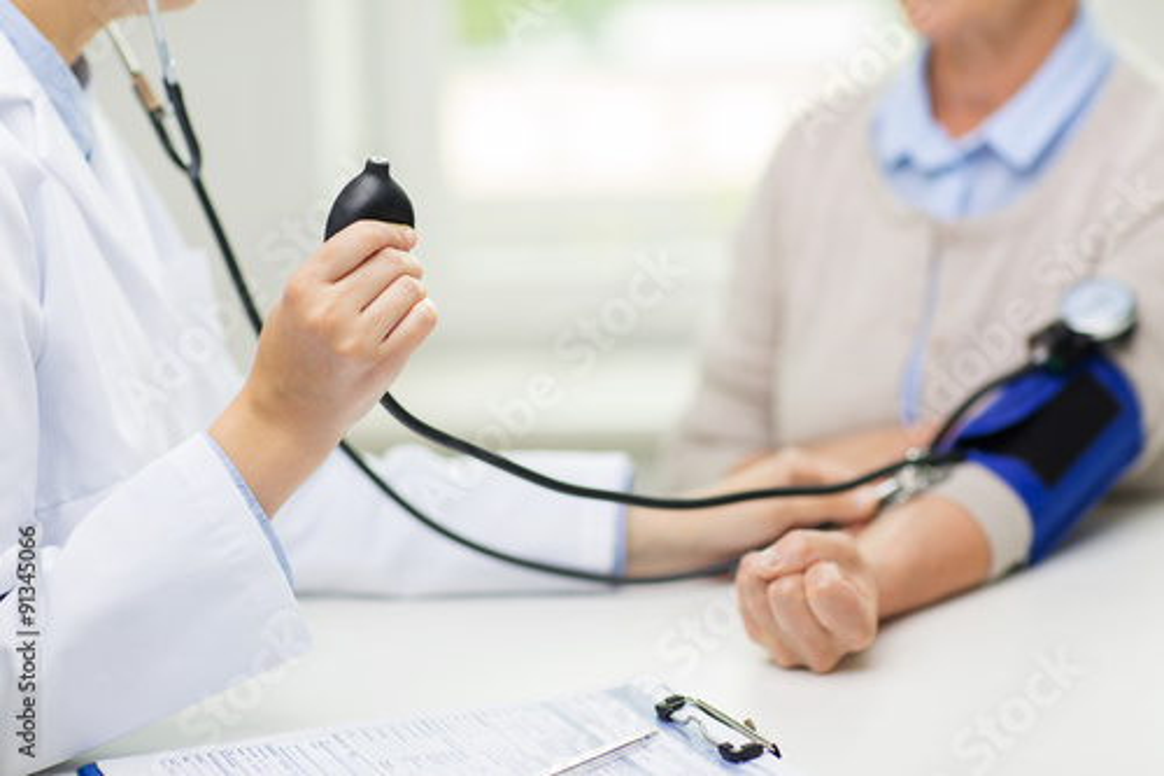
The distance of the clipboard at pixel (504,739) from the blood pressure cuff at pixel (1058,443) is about 44.6cm.
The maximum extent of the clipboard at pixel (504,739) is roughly 30.9cm.
